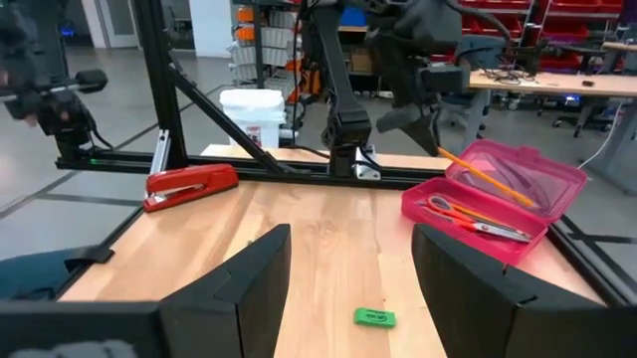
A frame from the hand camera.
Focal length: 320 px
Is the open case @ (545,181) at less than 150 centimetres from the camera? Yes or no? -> yes
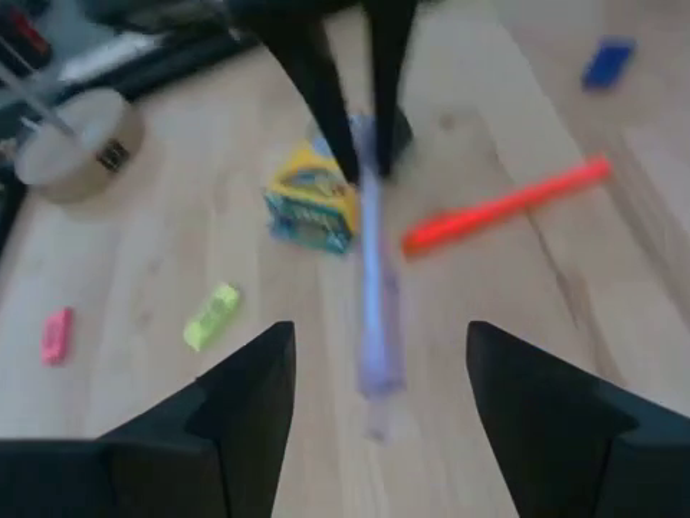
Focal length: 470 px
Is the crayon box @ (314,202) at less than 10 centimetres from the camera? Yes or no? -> no
